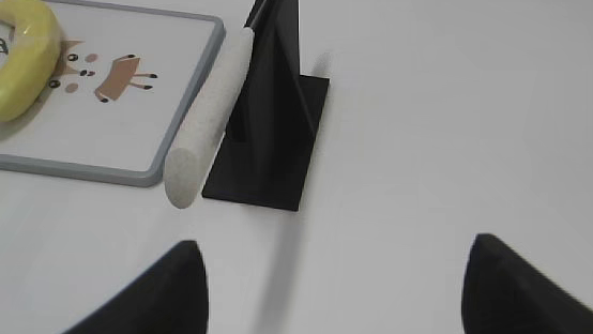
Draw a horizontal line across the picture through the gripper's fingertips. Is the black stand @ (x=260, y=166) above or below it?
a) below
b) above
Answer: b)
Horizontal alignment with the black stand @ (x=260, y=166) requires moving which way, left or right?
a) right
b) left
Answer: b)
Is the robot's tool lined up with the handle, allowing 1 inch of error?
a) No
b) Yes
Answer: a)
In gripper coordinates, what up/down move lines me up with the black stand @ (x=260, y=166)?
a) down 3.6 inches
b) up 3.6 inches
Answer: a)
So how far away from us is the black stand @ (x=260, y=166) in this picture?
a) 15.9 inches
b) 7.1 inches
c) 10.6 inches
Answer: a)
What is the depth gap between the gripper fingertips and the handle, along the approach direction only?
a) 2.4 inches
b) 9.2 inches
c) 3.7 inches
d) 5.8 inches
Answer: d)
